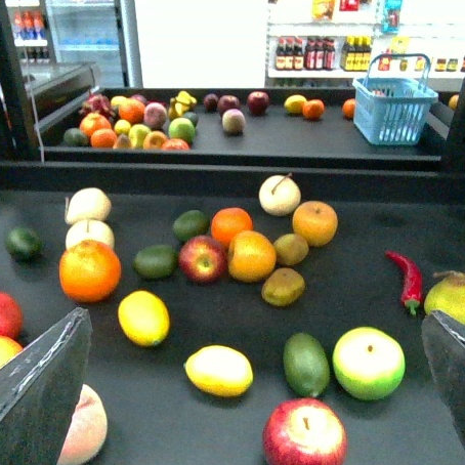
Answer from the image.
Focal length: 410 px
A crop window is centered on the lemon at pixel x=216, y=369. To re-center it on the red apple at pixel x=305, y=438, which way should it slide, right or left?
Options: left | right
right

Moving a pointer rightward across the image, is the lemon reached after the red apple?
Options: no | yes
no

